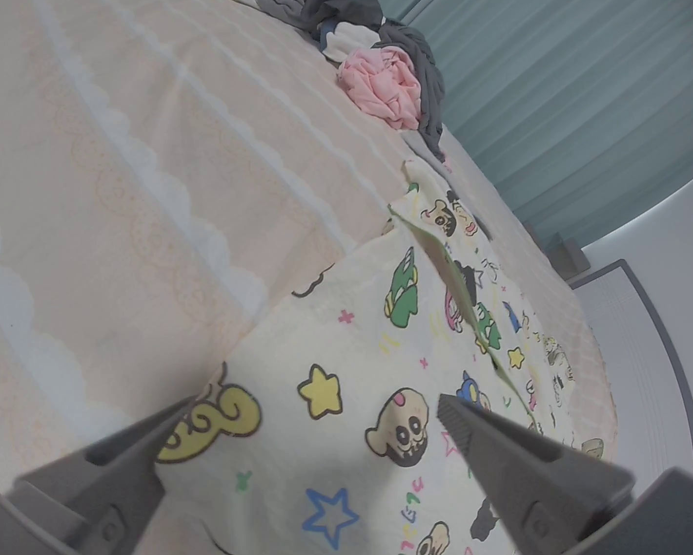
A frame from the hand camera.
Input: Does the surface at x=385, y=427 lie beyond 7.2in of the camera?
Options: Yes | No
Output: No
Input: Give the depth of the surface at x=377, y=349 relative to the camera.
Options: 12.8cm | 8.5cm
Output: 12.8cm
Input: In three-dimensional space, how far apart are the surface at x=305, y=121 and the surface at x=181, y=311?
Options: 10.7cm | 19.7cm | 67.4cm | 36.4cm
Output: 19.7cm
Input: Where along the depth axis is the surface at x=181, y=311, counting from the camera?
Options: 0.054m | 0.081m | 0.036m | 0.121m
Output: 0.081m
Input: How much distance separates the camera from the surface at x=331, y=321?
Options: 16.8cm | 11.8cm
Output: 11.8cm
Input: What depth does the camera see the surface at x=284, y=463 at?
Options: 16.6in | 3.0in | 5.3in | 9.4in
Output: 3.0in
